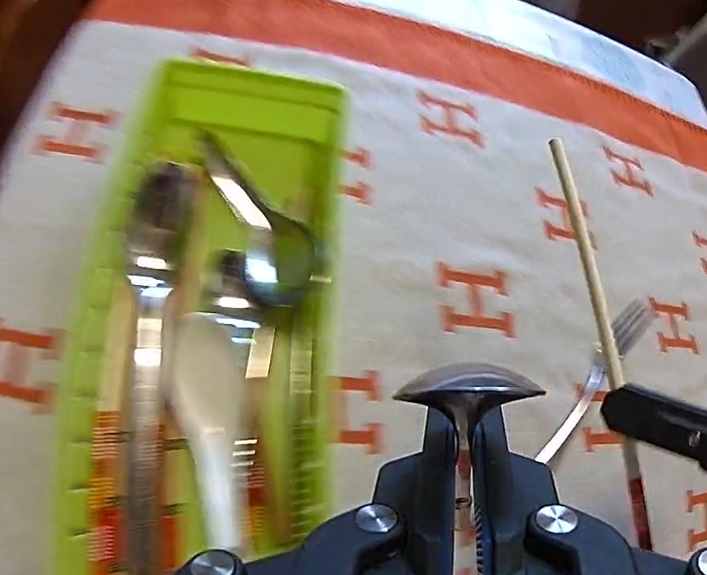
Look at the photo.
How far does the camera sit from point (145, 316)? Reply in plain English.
The depth of point (145, 316) is 9.8 inches.
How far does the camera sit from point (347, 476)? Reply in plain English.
The depth of point (347, 476) is 9.8 inches.
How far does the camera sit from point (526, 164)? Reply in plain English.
The depth of point (526, 164) is 14.6 inches.
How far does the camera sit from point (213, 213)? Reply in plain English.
The depth of point (213, 213) is 11.3 inches.
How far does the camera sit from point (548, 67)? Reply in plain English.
The depth of point (548, 67) is 17.2 inches.
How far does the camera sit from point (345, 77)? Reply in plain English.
The depth of point (345, 77) is 14.2 inches.
